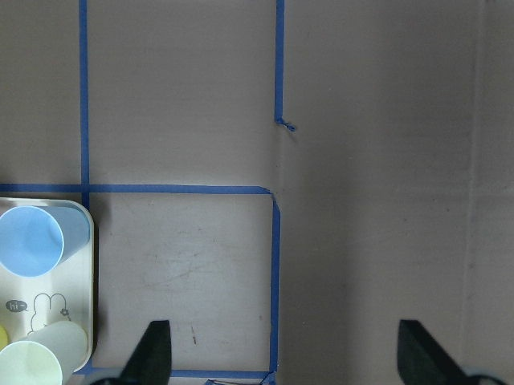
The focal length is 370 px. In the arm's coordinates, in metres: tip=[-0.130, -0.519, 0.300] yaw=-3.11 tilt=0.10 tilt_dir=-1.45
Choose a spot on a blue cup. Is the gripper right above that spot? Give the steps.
Blue cup: at (40, 237)
Where the gripper would land: (273, 235)
Error right in the image ≈ -0.284 m
Error up in the image ≈ 0.005 m
Image right, in the arm's axes = (cos(yaw), sin(yaw)) = (cos(-3.11), sin(-3.11)) = (-1.000, -0.032)
Image up, in the arm's axes = (-sin(yaw), cos(yaw)) = (0.032, -1.000)
Move = error right * image right + error up * image up = -0.284 * (-1.000, -0.032) + 0.005 * (0.032, -1.000) = (0.284, 0.004) m
New position = tip + move = (-0.130, -0.519) + (0.284, 0.004) = (0.154, -0.515) m
Distance to move = sqrt(0.284^2 + 0.004^2) = 0.284 m
Lined up (within 0.02 m)? 0.284 >= 0.02, so no
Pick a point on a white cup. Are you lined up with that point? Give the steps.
White cup: at (43, 358)
Where the gripper would land: (273, 235)
Error right in the image ≈ -0.289 m
Error up in the image ≈ -0.149 m
Image right, in the arm's axes = (cos(yaw), sin(yaw)) = (cos(-3.11), sin(-3.11)) = (-1.000, -0.032)
Image up, in the arm's axes = (-sin(yaw), cos(yaw)) = (0.032, -1.000)
Move = error right * image right + error up * image up = -0.289 * (-1.000, -0.032) + (-0.149) * (0.032, -1.000) = (0.284, 0.158) m
New position = tip + move = (-0.130, -0.519) + (0.284, 0.158) = (0.154, -0.361) m
Distance to move = sqrt(0.284^2 + 0.158^2) = 0.325 m
Lined up (within 0.02 m)? 0.325 >= 0.02, so no
